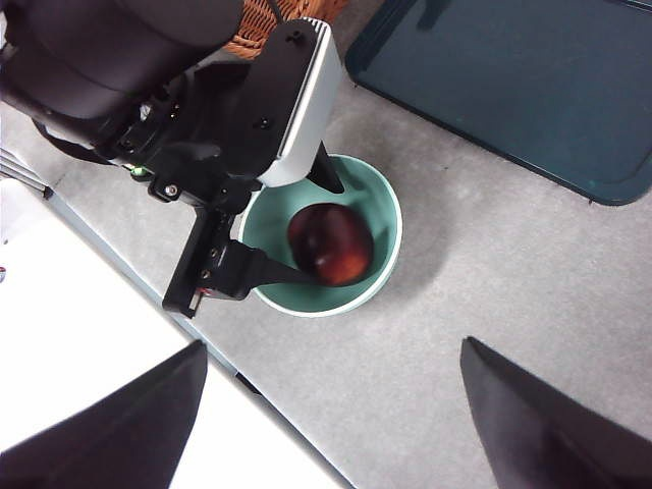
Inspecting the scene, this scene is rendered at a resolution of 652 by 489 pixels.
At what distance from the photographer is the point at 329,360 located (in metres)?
0.345

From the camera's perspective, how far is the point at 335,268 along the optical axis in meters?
0.303

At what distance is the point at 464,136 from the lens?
14.31 inches

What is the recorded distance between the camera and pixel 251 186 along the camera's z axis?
9.93 inches

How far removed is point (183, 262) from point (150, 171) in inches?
2.08

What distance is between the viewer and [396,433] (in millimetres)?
315

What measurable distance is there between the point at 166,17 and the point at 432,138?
26.7 centimetres

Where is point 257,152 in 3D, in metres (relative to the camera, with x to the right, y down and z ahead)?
(-0.033, -0.039, 0.198)

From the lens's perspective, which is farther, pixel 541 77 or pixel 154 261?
pixel 154 261

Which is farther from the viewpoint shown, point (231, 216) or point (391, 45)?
point (391, 45)

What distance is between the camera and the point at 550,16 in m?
0.372

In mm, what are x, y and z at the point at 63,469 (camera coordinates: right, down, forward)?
(-40, 34, 68)

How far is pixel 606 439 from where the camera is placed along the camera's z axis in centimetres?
7.4

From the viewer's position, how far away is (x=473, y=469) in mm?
295

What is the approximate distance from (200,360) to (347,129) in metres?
0.317

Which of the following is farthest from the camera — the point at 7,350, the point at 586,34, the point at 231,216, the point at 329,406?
the point at 7,350

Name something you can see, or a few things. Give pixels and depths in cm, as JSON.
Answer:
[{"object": "plum", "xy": [331, 246], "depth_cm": 30.0}, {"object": "bowl", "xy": [377, 204], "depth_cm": 33.9}, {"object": "tray", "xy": [509, 71], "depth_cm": 36.8}]

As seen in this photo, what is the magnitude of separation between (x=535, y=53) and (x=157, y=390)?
1.251ft
